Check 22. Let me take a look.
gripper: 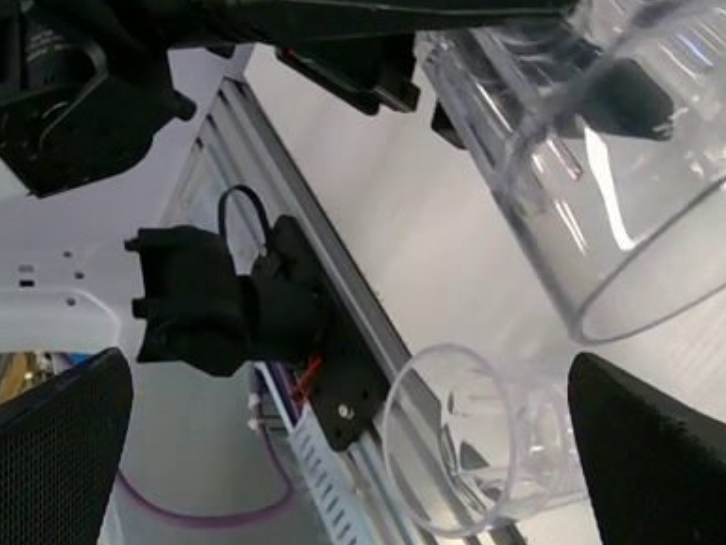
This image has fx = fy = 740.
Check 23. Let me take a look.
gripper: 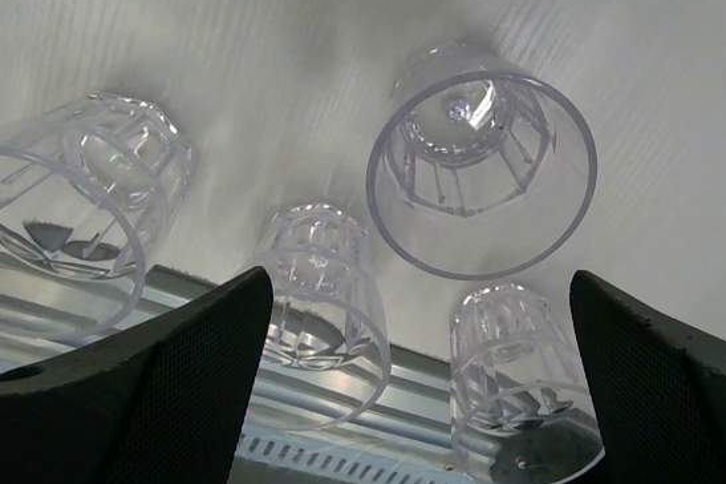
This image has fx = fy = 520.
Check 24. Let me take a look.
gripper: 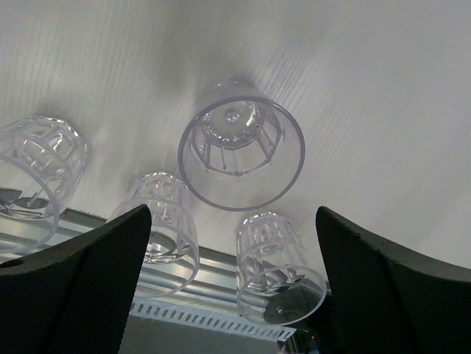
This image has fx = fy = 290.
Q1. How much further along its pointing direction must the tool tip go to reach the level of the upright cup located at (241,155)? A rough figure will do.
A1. ~117 mm

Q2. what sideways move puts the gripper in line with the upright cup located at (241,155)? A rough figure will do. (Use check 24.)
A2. Right: 7 mm

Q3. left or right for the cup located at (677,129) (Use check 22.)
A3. Right

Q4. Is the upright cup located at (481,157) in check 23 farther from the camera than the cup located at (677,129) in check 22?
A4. Yep

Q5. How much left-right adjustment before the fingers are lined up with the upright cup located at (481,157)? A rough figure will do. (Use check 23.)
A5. Right: 31 mm

